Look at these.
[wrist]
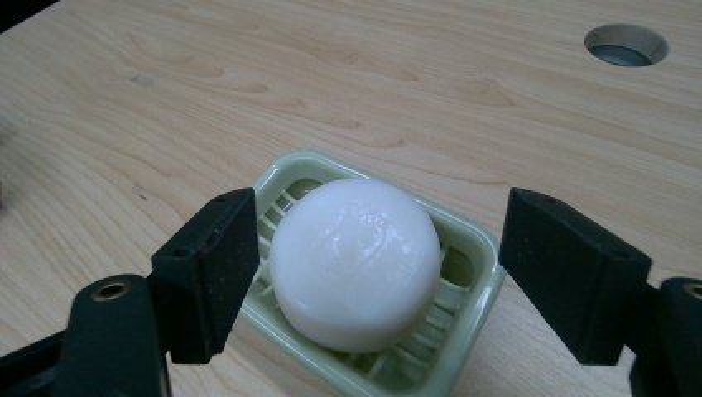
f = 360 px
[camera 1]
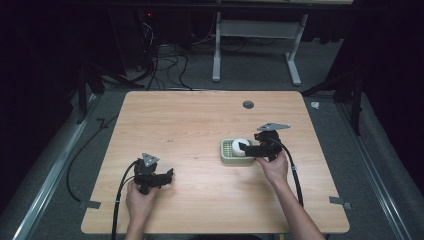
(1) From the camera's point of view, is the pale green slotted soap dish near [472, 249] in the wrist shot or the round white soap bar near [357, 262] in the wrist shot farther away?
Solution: the pale green slotted soap dish
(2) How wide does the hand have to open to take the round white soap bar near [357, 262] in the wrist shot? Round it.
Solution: 6 centimetres
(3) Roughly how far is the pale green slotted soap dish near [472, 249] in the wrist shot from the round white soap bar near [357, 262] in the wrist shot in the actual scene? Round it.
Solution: 5 centimetres
